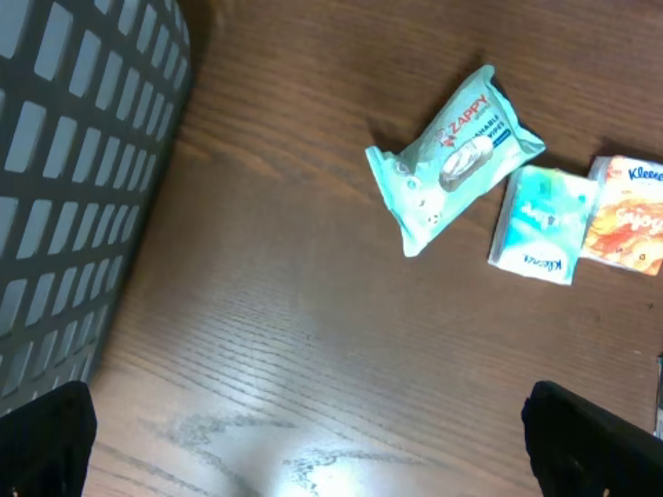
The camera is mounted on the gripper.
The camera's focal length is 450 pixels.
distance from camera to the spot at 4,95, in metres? Approximately 0.140 m.
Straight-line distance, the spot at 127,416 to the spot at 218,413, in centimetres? Approximately 7.6 cm.
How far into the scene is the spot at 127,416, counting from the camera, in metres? Approximately 0.352 m.
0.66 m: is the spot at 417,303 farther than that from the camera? Nope.
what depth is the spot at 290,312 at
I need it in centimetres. Approximately 34.6 cm.
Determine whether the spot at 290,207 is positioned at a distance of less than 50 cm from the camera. Yep.
